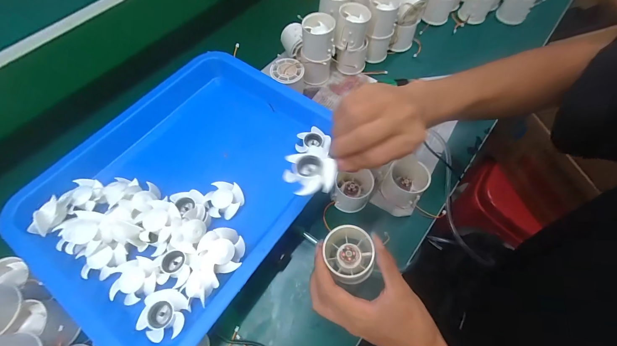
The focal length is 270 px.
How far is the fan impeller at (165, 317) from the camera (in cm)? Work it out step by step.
Edge pixels: (175, 289), (152, 342)
Real size ≈ 5.6 cm
Size in pixels = √((175 - 152)² + (342 - 289)²) = 58 px
Depth = focal length · real size / size in pixels = 270 · 5.6 / 58 = 26.1 cm
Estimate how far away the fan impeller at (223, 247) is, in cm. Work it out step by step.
Edge pixels: (196, 250), (245, 250)
Real size ≈ 4.9 cm
Size in pixels = 245 - 196 = 49 px
Depth = focal length · real size / size in pixels = 270 · 4.9 / 49 = 27.0 cm
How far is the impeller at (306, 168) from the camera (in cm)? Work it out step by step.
Edge pixels: (283, 172), (338, 172)
Real size ≈ 4.7 cm
Size in pixels = 338 - 283 = 55 px
Depth = focal length · real size / size in pixels = 270 · 4.7 / 55 = 23.1 cm
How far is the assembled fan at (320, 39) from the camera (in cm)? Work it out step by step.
Edge pixels: (318, 12), (318, 61)
Real size ≈ 7.9 cm
Size in pixels = 61 - 12 = 49 px
Depth = focal length · real size / size in pixels = 270 · 7.9 / 49 = 43.5 cm
